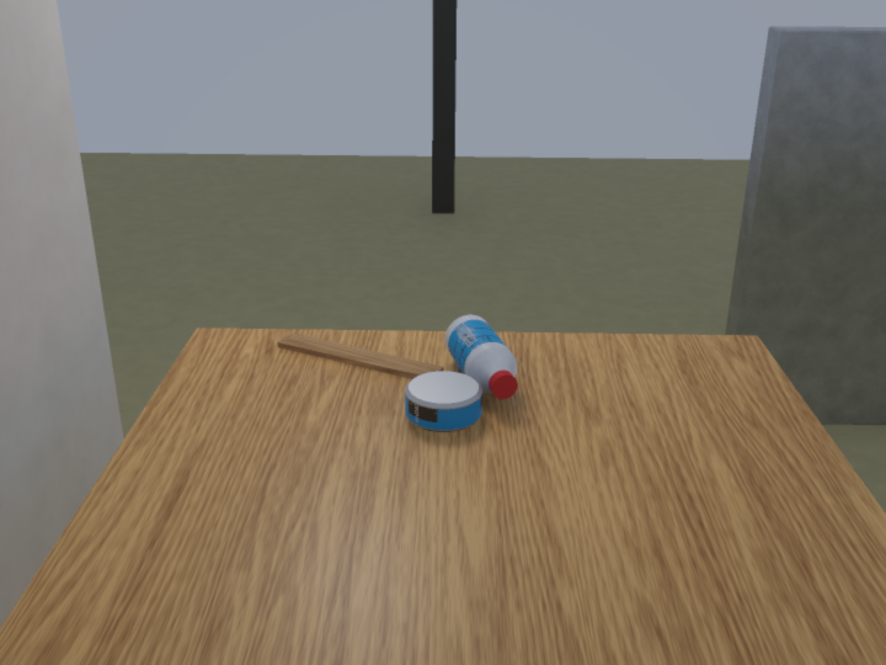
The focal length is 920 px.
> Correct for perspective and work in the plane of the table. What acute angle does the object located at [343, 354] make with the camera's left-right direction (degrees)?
27 degrees.
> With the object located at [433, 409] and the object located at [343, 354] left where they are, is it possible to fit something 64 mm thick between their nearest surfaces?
No.
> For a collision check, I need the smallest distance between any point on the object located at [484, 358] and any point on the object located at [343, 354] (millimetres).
15 mm.
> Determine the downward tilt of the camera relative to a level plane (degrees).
24 degrees.
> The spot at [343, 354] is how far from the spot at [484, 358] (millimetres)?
203 mm.
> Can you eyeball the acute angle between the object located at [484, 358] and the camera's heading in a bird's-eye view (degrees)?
16 degrees.
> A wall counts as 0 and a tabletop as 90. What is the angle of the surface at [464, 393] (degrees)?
89 degrees.
